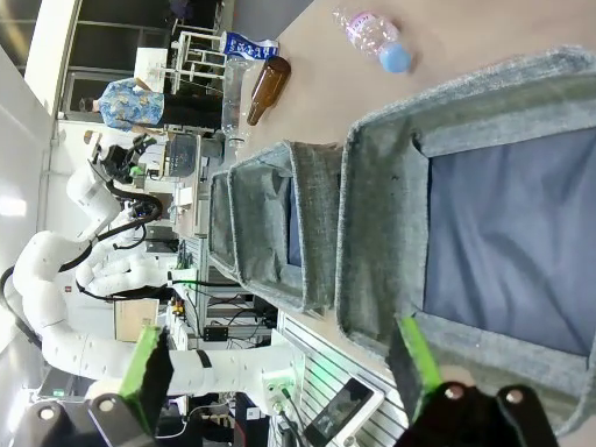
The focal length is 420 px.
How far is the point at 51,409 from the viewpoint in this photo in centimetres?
8.7

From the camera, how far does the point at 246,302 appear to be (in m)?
2.722

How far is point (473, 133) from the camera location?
35.5 cm

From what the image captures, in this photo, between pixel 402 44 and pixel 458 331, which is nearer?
pixel 458 331

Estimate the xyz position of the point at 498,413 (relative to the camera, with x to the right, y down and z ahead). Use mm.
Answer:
(53, 49, 93)

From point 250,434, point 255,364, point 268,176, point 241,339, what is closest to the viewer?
point 268,176

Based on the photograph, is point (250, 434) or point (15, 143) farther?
point (15, 143)

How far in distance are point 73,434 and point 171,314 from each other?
3097 millimetres

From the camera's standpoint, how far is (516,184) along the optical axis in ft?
1.029

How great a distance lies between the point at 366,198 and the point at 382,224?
0.035 m

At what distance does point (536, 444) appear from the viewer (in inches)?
3.05

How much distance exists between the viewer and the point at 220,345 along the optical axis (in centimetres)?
235.8

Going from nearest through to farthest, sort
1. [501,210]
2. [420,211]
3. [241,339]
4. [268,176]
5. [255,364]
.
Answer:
[501,210] < [420,211] < [268,176] < [255,364] < [241,339]

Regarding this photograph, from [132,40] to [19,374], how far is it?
4355 mm

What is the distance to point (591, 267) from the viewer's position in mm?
241

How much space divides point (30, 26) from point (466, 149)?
5129 millimetres

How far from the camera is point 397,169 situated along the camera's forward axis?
0.442m

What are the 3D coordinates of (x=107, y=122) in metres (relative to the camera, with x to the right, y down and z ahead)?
(-1.874, -0.993, 3.765)

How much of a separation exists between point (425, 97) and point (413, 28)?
0.627ft

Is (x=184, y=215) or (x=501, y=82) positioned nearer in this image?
(x=501, y=82)

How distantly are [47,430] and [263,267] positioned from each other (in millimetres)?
697

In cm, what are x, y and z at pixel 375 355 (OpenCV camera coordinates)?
(7.1, 11.9, 36.3)

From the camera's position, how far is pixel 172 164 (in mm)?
2432
